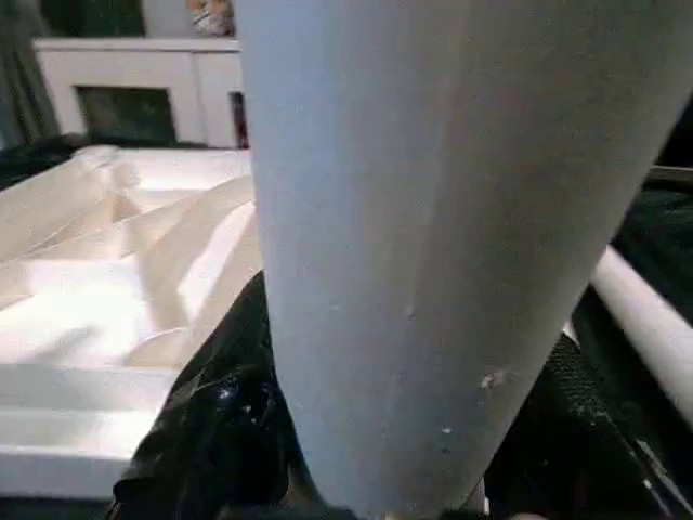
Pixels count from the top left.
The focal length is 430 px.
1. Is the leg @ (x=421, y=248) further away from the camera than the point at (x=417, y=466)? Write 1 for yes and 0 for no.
0
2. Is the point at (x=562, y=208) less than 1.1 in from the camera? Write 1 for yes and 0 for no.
0
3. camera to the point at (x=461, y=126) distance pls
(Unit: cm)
3.9 cm
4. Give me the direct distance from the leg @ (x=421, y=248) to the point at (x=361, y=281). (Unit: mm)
8 mm
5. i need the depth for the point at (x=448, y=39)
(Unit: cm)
3.5 cm
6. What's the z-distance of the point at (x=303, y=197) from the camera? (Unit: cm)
4.8 cm
